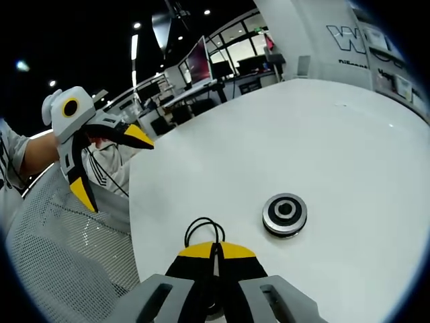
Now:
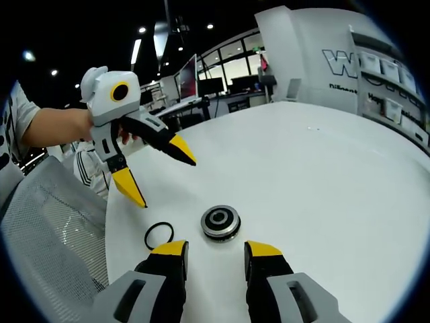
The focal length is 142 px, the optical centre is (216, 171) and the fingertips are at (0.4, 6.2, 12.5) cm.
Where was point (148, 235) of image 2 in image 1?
[189, 231]
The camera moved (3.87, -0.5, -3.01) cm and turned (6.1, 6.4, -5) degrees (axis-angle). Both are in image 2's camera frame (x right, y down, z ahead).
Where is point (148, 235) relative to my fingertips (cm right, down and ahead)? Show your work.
Same point in image 1: (189, 231)
Lens distortion: too large to triangulate
Estimated depth ≈ 16.4 cm
Right of the camera ≈ -9.3 cm
Down from the camera ≈ 8.7 cm
Offset = (right, down, depth) - fingertips = (-9.3, 8.7, 16.4) - (0.4, 6.2, 12.5) = (-9.7, 2.5, 3.9) cm
Between the fingers? no
